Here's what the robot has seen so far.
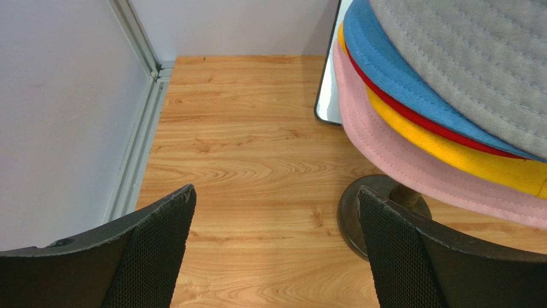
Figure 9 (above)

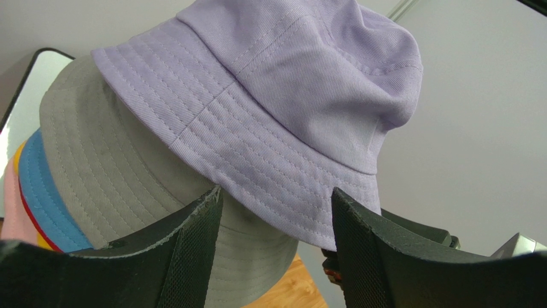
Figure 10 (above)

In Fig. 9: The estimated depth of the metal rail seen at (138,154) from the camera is 23.5 in.
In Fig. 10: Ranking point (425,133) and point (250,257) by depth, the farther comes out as point (425,133).
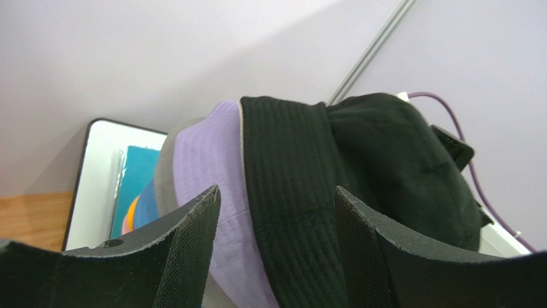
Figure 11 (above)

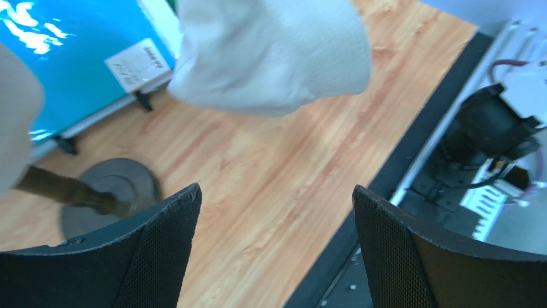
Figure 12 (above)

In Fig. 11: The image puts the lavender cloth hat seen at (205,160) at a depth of 8.1 in.
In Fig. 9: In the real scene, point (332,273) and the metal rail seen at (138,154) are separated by 18.1 in, point to point.
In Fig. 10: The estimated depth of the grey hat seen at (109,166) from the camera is 6.5 in.
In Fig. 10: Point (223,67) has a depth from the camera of 6.2 in.
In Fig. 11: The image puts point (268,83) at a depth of 30.3 in.
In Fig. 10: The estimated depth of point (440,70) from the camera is 30.6 in.
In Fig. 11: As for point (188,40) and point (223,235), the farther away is point (188,40).
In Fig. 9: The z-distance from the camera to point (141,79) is 26.7 in.
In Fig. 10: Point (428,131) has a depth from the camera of 30.7 in.
